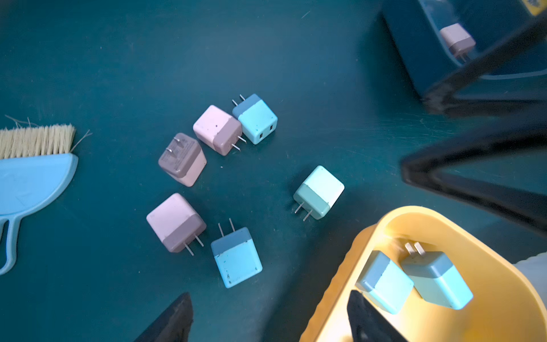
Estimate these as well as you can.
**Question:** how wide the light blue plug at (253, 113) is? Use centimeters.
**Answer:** 4.8 centimeters

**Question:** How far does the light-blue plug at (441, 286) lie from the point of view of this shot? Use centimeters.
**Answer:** 17.9 centimeters

